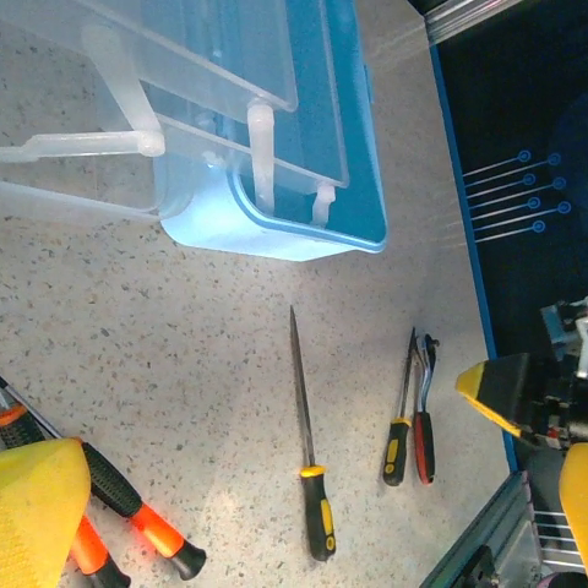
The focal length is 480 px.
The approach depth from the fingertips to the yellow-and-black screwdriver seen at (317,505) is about 15.4 centimeters.
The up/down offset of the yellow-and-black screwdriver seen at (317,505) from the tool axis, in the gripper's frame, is 20.1 centimeters down.
